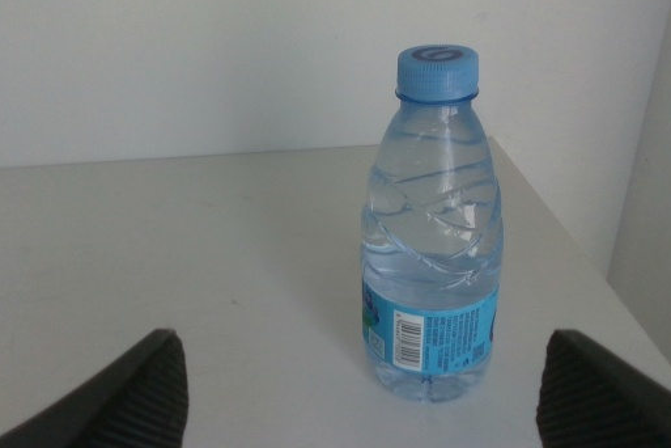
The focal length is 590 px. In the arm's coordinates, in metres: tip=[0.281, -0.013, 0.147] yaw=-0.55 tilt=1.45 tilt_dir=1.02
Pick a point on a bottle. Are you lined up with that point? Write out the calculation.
Bottle: at (430, 211)
Spot straight below the gripper: below the picture
Offset right in the picture ~ 0.033 m
Offset up in the picture ~ 0.130 m
Picture right, in the arm's axes = (cos(yaw), sin(yaw)) = (cos(-0.55), sin(-0.55)) = (0.853, -0.523)
Picture up, in the arm's axes = (-sin(yaw), cos(yaw)) = (0.523, 0.853)
Move = offset right * picture right + offset up * picture up = 0.033 * (0.853, -0.523) + 0.130 * (0.523, 0.853) = (0.096, 0.094) m
Target = tip + move = (0.281, -0.013) + (0.096, 0.094) = (0.377, 0.081) m
Distance to move = sqrt(0.096**2 + 0.094**2) = 0.134 m
Lined up (within 0.02 m)? 0.134 >= 0.02, so no
